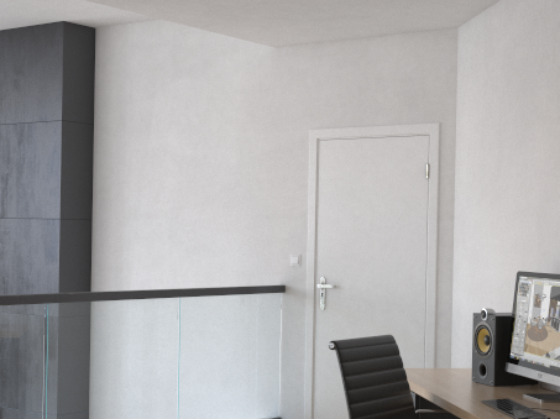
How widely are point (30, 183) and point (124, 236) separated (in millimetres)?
859

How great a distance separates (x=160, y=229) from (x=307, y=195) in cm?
135

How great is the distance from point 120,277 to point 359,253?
216cm

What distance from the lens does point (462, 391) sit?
4815 mm

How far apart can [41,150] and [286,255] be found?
7.40 feet

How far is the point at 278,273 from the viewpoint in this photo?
24.2ft

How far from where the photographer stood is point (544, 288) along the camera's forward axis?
469 cm

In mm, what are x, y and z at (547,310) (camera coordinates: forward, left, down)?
(4635, -1141, 433)

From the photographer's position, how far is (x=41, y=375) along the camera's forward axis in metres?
5.72

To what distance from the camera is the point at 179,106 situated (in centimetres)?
797

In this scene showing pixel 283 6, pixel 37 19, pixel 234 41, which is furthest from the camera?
pixel 37 19

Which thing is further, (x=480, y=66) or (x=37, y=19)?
(x=37, y=19)

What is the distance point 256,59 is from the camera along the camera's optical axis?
297 inches

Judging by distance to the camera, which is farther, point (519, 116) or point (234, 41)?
point (234, 41)

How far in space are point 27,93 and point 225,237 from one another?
6.79 ft

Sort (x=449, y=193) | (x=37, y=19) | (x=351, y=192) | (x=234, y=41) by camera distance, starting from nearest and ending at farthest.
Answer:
(x=449, y=193) → (x=351, y=192) → (x=234, y=41) → (x=37, y=19)

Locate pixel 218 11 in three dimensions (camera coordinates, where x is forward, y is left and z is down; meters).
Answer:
(6.32, 0.35, -1.13)

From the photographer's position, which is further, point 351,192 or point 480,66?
point 351,192

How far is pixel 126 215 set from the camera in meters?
8.27

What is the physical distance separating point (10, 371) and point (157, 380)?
3.52 feet

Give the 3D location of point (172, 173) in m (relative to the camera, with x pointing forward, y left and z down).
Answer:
(8.00, 0.78, -0.26)

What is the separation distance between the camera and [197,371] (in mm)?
6671

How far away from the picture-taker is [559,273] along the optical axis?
4.89 meters
